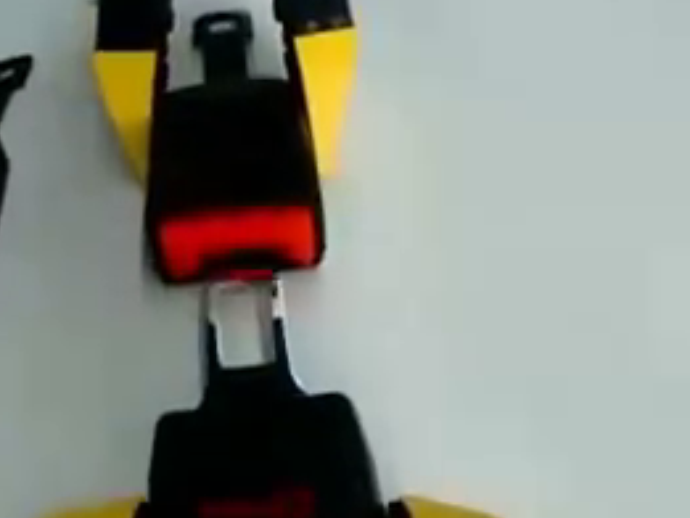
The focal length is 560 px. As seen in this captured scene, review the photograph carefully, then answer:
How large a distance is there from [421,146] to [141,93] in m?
0.10

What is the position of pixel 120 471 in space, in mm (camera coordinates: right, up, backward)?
(-57, -56, -129)

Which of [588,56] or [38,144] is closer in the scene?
[38,144]

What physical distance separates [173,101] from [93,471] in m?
0.12

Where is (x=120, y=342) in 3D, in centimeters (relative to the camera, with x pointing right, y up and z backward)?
(-6.5, -2.5, -15.2)

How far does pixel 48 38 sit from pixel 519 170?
9.73 inches

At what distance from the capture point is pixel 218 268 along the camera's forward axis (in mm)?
157

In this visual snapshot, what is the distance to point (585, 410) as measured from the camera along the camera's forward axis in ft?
0.48

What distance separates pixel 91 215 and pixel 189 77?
83 millimetres

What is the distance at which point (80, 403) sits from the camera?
0.14 metres

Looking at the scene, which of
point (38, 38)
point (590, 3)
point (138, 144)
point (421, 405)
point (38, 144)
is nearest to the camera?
point (421, 405)

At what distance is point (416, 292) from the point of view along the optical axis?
168 mm

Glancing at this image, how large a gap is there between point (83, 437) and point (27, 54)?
0.686ft

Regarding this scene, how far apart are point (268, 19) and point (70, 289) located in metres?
0.17

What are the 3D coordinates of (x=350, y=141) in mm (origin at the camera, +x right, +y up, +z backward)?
(3, 44, -207)

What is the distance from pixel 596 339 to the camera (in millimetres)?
160

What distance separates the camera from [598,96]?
0.775 ft

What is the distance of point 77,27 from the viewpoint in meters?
0.26

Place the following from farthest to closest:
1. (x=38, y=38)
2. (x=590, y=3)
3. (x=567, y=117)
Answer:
(x=590, y=3)
(x=38, y=38)
(x=567, y=117)

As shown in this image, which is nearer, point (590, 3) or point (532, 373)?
point (532, 373)

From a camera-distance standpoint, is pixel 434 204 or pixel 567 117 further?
pixel 567 117

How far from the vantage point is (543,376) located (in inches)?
6.00

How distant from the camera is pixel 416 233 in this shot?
0.18 m
